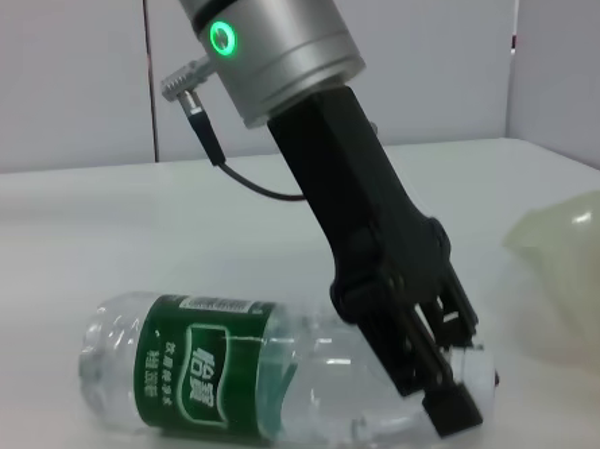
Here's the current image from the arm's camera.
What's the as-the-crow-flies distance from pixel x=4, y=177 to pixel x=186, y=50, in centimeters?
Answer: It comes to 21.4 cm.
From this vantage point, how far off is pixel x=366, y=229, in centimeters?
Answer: The depth is 31.5 cm.
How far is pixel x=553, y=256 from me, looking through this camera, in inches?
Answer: The camera is 19.2 in from pixel x=553, y=256.
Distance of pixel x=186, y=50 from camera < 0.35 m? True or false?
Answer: False.
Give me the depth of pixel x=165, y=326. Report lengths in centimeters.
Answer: It's roughly 35.3 cm from the lens.
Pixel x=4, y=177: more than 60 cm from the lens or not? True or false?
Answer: True.
